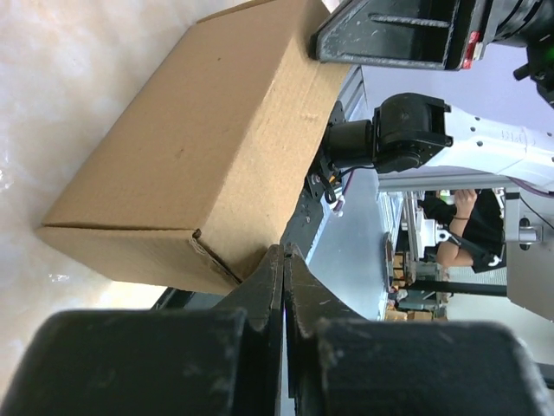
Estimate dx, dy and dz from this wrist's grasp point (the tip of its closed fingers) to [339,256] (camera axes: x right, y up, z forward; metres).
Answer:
(0.092, -0.056, 0.389)

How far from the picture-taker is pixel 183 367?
1.22 inches

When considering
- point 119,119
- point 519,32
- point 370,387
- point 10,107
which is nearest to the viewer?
point 370,387

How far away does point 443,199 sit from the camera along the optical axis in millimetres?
1496

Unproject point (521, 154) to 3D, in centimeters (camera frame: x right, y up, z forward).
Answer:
(29.3, 6.6, 40.8)

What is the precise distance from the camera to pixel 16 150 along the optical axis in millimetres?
142

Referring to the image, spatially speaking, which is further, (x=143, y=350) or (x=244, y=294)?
(x=244, y=294)

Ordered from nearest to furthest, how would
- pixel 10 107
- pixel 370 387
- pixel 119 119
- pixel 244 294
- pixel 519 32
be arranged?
pixel 370 387
pixel 244 294
pixel 10 107
pixel 119 119
pixel 519 32

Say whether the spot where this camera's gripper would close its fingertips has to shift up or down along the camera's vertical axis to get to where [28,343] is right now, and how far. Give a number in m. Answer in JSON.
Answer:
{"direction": "down", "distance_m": 0.039}

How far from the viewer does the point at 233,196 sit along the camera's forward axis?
12.6 centimetres

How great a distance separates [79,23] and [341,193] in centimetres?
43.8

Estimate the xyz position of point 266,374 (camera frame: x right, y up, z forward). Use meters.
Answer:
(-0.003, -0.028, 0.057)

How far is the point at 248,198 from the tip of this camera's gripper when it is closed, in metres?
0.03

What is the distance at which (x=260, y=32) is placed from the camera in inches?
7.34

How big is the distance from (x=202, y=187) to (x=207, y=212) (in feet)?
0.04

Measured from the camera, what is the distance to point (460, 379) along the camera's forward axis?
0.098 ft

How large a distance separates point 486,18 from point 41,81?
0.771 feet

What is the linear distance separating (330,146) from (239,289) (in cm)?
38.5

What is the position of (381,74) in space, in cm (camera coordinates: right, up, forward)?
(20.8, 27.7, 69.9)

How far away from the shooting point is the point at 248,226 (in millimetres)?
134

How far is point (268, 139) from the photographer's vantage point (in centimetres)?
14.8

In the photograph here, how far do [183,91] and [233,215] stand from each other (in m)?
0.09

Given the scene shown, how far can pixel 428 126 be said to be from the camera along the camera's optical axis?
392 mm

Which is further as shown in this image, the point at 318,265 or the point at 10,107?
the point at 318,265

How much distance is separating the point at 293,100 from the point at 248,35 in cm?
5.5

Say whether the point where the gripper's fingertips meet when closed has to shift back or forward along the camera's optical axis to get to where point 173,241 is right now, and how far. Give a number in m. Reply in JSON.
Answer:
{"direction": "back", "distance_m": 0.035}

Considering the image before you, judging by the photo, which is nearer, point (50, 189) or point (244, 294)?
point (244, 294)
